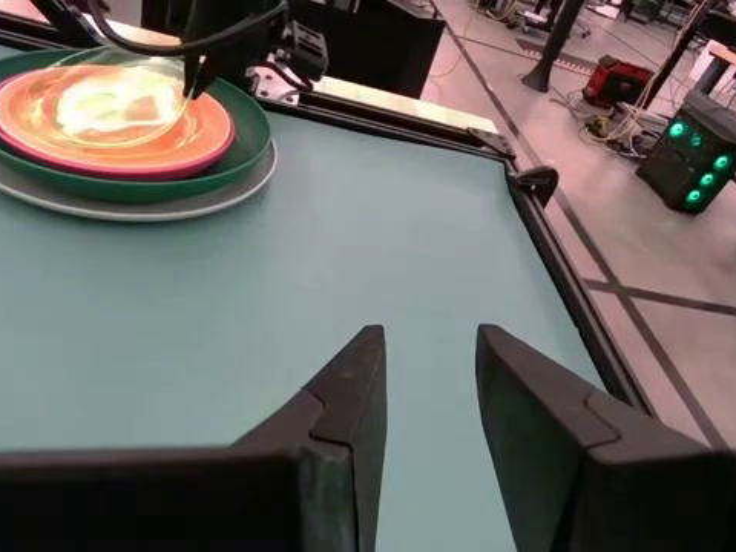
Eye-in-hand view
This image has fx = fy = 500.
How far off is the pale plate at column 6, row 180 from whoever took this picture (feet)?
~1.2 ft.
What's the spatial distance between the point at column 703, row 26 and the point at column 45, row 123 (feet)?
~14.5 ft.
